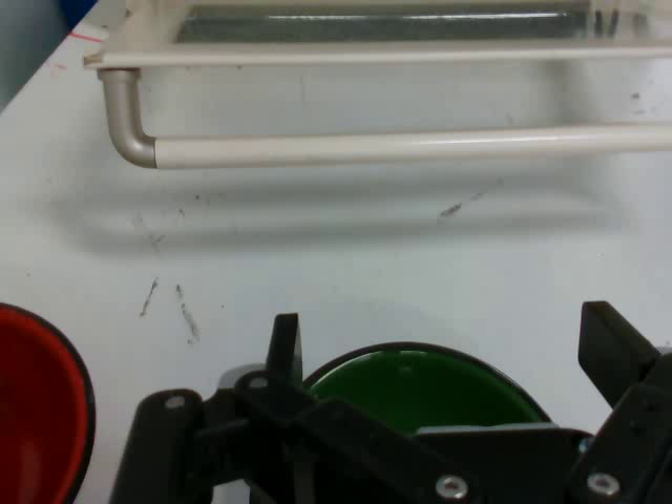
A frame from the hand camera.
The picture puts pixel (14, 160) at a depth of 45.7 centimetres.
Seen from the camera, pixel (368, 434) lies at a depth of 10.7 centimetres.
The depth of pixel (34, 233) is 42.1 centimetres.
